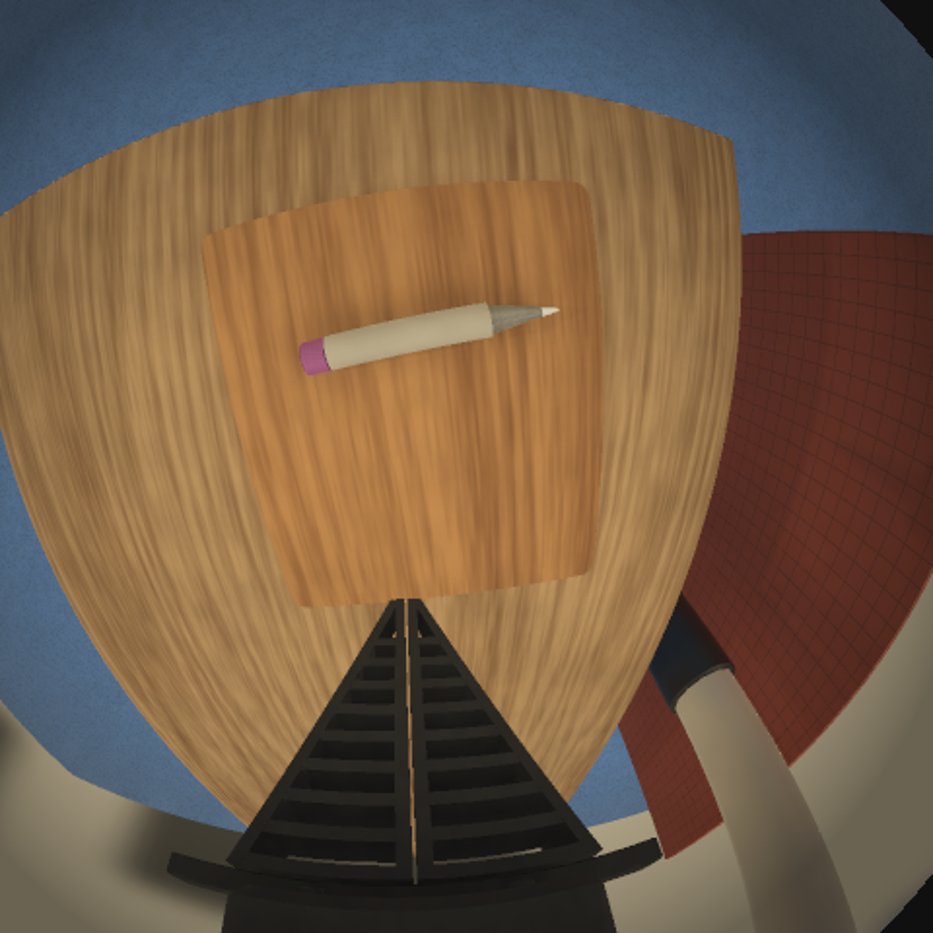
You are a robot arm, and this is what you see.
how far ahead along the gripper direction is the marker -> 0.096 m
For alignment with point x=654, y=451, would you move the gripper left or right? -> Right
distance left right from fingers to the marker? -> Right 0.006 m
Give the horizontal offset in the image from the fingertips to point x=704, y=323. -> Right 0.196 m
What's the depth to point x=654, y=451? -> 0.244 m
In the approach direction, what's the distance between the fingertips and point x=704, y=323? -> 0.111 m
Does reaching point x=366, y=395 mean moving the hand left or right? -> Left
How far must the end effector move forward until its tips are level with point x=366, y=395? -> 0.116 m
